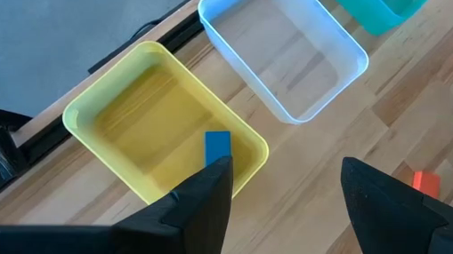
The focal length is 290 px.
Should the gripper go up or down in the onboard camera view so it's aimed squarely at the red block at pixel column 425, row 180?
Down
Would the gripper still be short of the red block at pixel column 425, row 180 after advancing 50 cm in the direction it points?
Nope
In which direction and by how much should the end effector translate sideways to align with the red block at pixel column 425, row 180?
Right: 20.0 cm
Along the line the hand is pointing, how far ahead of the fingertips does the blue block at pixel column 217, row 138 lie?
21.0 cm
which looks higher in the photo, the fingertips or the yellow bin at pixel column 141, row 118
The yellow bin at pixel column 141, row 118
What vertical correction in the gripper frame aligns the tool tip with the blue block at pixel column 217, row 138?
Down: 7.6 cm
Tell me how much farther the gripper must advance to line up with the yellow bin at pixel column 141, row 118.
23.6 cm
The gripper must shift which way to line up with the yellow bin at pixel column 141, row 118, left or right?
Left
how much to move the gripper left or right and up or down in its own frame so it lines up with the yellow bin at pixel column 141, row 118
Left: 16.5 cm, then down: 6.1 cm
